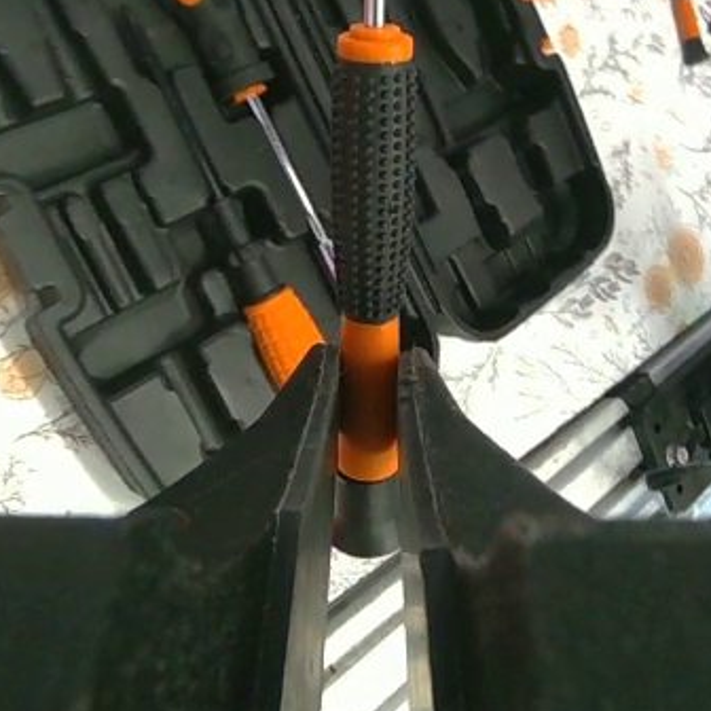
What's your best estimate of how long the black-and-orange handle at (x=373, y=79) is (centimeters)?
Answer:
7.4
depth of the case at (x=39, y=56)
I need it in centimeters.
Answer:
28.2
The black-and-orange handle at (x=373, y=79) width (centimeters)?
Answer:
1.1
